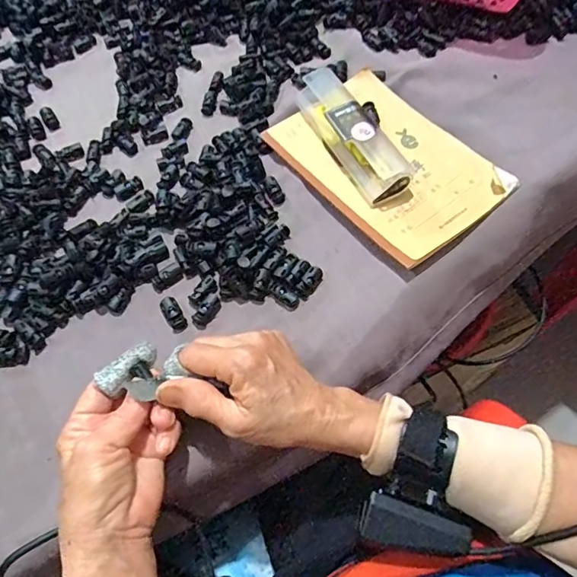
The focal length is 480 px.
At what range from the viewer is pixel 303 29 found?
22.02 inches

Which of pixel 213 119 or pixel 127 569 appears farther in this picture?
pixel 213 119

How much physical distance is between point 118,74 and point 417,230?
0.380m

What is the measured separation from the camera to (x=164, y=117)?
1.695 feet

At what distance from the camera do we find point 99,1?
1.956 feet

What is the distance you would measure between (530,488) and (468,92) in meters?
0.387

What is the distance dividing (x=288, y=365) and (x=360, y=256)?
14.1 centimetres

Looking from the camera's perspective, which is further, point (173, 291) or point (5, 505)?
point (173, 291)

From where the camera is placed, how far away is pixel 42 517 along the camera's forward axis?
1.056 feet

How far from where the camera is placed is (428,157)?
470mm

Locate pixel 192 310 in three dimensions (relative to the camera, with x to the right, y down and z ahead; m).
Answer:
(-0.080, 0.018, 0.403)

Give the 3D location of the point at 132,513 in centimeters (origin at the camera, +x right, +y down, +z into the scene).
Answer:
(-9.6, 13.8, 29.6)

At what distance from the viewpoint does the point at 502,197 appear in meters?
0.439

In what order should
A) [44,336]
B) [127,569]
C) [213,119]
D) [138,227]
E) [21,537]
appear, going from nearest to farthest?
1. [127,569]
2. [21,537]
3. [44,336]
4. [138,227]
5. [213,119]

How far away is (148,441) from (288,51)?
455 millimetres

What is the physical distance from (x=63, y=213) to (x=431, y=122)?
14.55 inches

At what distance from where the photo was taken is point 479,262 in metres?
0.448

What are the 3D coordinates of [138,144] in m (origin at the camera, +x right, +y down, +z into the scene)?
(-0.155, -0.148, 0.496)

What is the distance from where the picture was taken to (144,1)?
58.2cm

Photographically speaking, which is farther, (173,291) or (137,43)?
(137,43)

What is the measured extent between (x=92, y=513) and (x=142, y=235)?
0.782 feet

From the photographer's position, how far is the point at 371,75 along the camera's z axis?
51.0cm

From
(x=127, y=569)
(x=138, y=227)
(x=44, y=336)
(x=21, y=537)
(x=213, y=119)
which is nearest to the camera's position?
(x=127, y=569)
